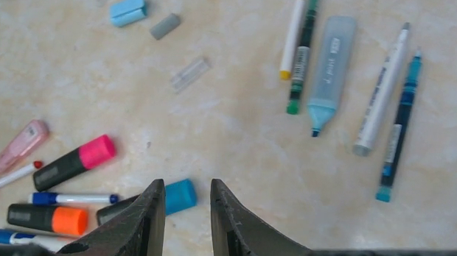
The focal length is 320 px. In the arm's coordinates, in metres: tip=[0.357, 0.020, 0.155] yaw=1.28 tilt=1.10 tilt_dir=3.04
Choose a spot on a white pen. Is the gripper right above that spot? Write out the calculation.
White pen: pixel (393, 63)
Going straight down, the gripper lands at: (245, 196)
Gap right in the image ≈ 0.122 m
Gap up in the image ≈ 0.101 m
Image right, in the arm's axes = (cos(yaw), sin(yaw)) = (cos(1.28), sin(1.28)) = (0.287, 0.958)
Image up, in the arm's axes = (-sin(yaw), cos(yaw)) = (-0.958, 0.287)
Move = gap right * image right + gap up * image up = 0.122 * (0.287, 0.958) + 0.101 * (-0.958, 0.287) = (-0.062, 0.146) m
Goal = tip + move = (0.357, 0.020) + (-0.062, 0.146) = (0.295, 0.166) m
Distance to move = sqrt((-0.062)^2 + 0.146^2) = 0.159 m
Lined up (within 0.02 m)? 0.159 >= 0.02, so no
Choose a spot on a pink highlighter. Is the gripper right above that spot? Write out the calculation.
Pink highlighter: pixel (32, 135)
Going straight down, the gripper lands at: (245, 196)
Gap right in the image ≈ -0.237 m
Gap up in the image ≈ 0.070 m
Image right, in the arm's axes = (cos(yaw), sin(yaw)) = (cos(1.28), sin(1.28)) = (0.287, 0.958)
Image up, in the arm's axes = (-sin(yaw), cos(yaw)) = (-0.958, 0.287)
Move = gap right * image right + gap up * image up = -0.237 * (0.287, 0.958) + 0.070 * (-0.958, 0.287) = (-0.135, -0.207) m
Goal = tip + move = (0.357, 0.020) + (-0.135, -0.207) = (0.222, -0.187) m
Distance to move = sqrt((-0.135)^2 + (-0.207)^2) = 0.247 m
Lined up (within 0.02 m)? 0.247 >= 0.02, so no
